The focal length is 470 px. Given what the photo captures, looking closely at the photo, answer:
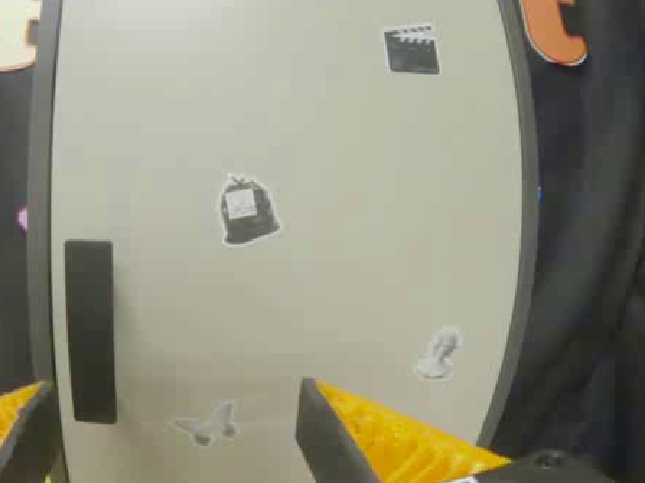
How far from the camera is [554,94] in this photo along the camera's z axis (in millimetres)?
657

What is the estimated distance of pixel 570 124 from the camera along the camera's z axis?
654 mm

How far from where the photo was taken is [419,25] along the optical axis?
0.225 m

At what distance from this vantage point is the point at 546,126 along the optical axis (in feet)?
2.203

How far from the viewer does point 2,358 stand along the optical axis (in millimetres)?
755

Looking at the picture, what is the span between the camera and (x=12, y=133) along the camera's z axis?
736 mm
